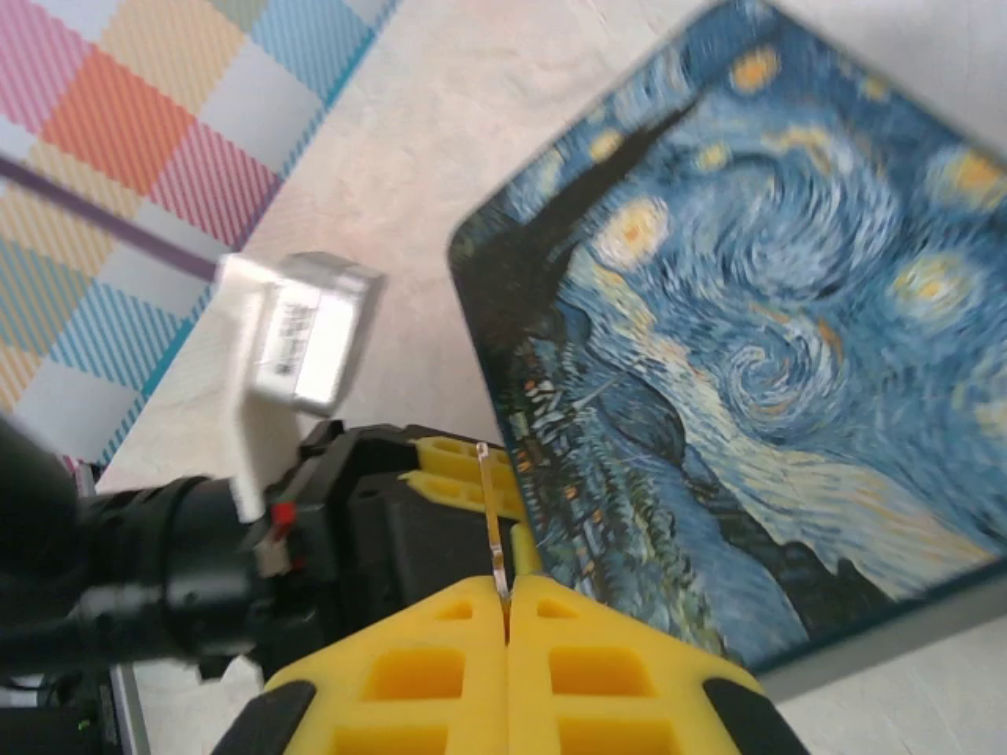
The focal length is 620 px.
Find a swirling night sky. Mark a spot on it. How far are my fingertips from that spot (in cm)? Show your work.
Where the fingertips would meet: at (506, 612), depth ≈ 9.3 cm
Swirling night sky: at (795, 266), depth ≈ 14.1 cm
Forward = object depth − fingertip depth = 14.1 − 9.3 = 4.8 cm
Right of the fingertips ≈ 6.7 cm
Down from the fingertips ≈ -6.1 cm
Straight-line distance = √(forward² + right² + down²) = √(4.8² + 6.7² + (-6.1)²) = 10.3 cm
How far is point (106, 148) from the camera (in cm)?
53.2
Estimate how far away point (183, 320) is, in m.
0.626
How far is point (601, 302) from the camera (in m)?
0.172
